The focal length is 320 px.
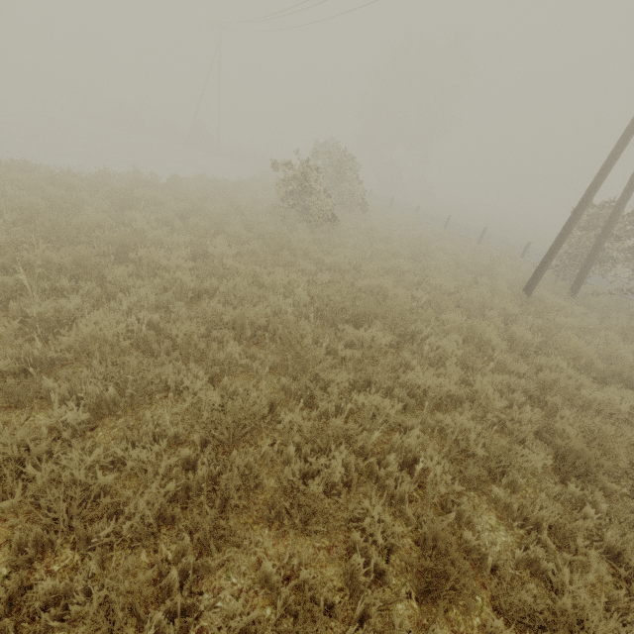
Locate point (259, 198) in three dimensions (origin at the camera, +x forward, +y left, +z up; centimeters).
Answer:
(1564, 286, 584)

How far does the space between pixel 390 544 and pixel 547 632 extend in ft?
3.89

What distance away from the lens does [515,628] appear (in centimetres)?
258

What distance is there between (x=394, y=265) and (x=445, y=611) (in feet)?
26.9

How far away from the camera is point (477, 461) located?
12.8ft

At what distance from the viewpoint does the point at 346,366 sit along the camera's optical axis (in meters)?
5.08

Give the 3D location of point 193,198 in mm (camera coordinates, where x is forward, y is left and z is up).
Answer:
(11961, 4654, 4467)

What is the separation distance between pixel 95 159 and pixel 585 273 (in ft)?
80.2

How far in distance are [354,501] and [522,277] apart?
12.5m

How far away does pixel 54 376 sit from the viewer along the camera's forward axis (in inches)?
146

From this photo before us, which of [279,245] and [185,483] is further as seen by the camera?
[279,245]

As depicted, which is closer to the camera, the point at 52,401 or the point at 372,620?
the point at 372,620

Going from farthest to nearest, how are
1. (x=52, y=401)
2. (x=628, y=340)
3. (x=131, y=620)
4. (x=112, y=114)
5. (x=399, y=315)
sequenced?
1. (x=112, y=114)
2. (x=628, y=340)
3. (x=399, y=315)
4. (x=52, y=401)
5. (x=131, y=620)

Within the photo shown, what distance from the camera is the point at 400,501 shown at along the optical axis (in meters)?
3.29

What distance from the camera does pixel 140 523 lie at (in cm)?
235

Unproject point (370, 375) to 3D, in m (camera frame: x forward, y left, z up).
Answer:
(4.64, -0.79, -0.86)

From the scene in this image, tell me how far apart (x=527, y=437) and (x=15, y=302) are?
744cm

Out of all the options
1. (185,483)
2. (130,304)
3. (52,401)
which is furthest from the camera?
(130,304)

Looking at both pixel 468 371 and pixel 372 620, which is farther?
pixel 468 371

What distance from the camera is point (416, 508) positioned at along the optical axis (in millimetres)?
3283
